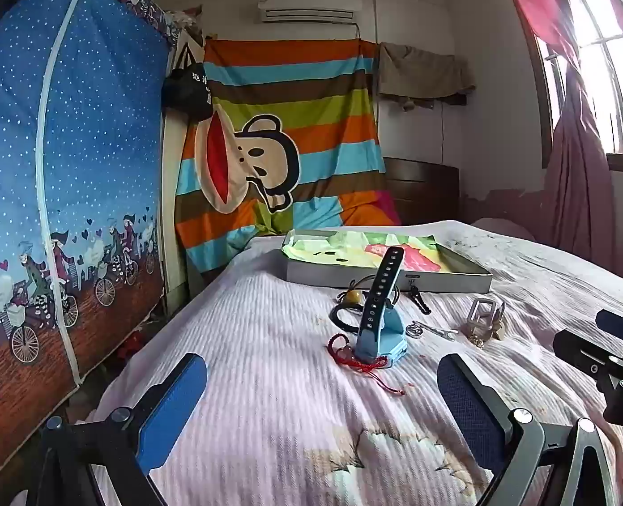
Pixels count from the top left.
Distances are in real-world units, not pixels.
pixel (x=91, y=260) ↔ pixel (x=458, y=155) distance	2.29 meters
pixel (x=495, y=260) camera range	0.52 meters
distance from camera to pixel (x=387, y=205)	1.69 meters
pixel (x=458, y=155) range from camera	1.83 meters
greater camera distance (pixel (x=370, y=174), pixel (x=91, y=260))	pixel (x=370, y=174)
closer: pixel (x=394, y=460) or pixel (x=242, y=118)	pixel (x=394, y=460)
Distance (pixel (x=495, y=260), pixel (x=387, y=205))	1.22 meters
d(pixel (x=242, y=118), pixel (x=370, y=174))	0.90 meters
